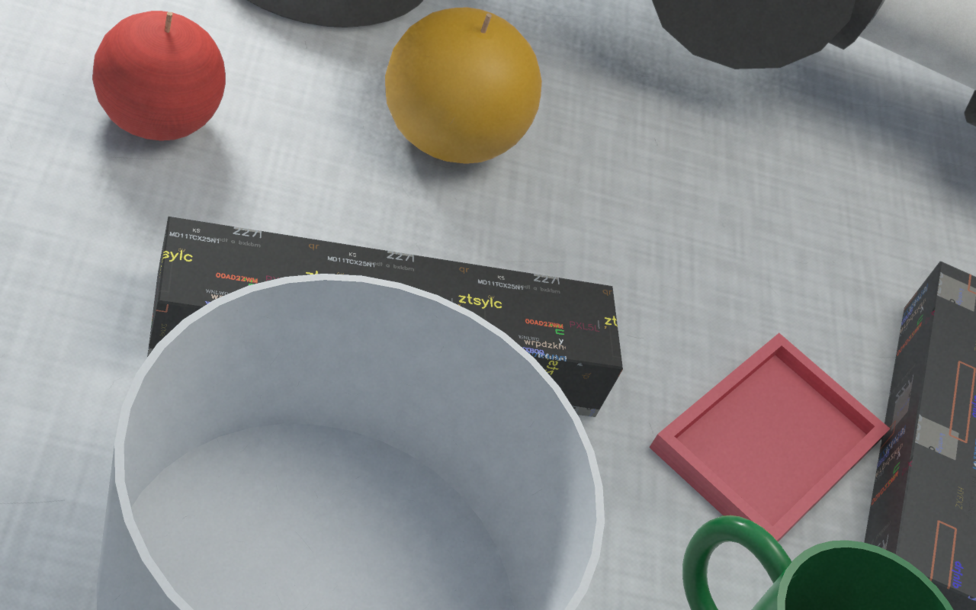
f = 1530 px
**Which lies at the greater depth: the tray @ x=770, y=438 or the spot at x=804, y=152? Return JSON.**
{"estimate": "spot at x=804, y=152"}

**Determine the distance from the tray @ x=770, y=438 to the spot at x=335, y=13. Use centimeters. Return JSON.**
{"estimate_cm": 31.2}

**From this vantage point, how far off is the spot at x=335, y=13 in centimeters? Return JSON.**
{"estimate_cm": 79.5}

**Hey, which is nearer the camera, the spot at x=779, y=363 or the spot at x=246, y=336? Return JSON.**
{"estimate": "spot at x=246, y=336"}

**Please determine whether the spot at x=725, y=399 is closer to the camera than the spot at x=538, y=36. Return JSON.**
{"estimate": true}

